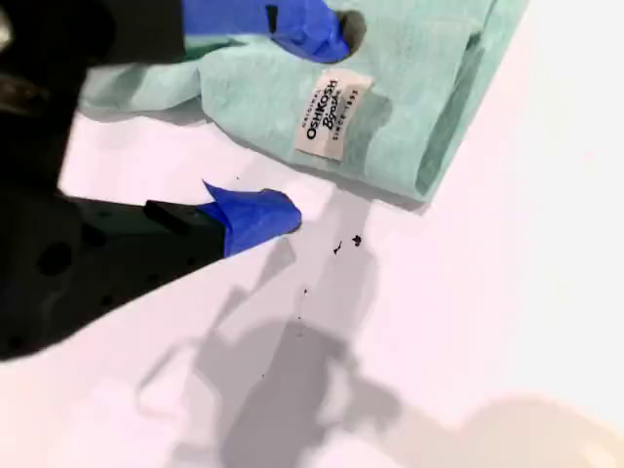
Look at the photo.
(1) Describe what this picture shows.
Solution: A black gripper with blue-covered fingertips is next to a folded pale green piece of cloth with an OshKosh B'gosh label, on a white surface with a few small dark specks.
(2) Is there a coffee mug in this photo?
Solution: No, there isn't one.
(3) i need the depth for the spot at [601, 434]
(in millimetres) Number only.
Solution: 71
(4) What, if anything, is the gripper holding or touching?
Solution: One of its fingertips is over the pale green cloth and seems to be touching it, but it isn't clear that the cloth is gripped.
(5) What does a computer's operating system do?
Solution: It manages the computer's hardware and lets other programs run on it.
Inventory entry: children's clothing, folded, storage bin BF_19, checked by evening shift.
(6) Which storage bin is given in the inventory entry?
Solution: The storage bin is BF_19.
